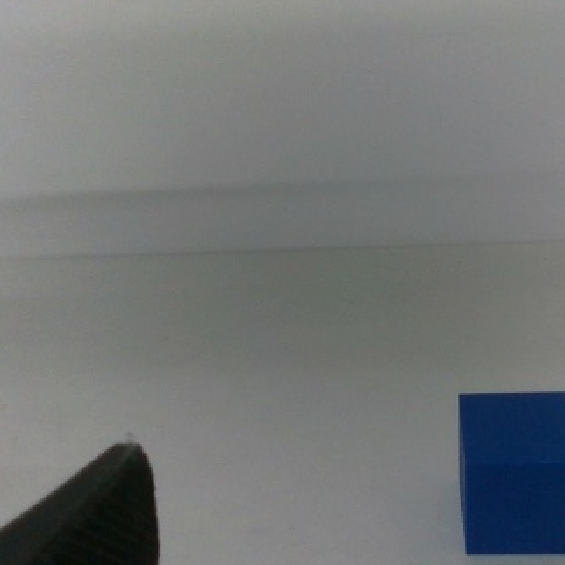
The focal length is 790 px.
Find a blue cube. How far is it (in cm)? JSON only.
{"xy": [523, 453], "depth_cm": 32.3}
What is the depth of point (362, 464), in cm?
40.9
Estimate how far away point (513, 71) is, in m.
0.592
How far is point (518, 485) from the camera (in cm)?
32.4
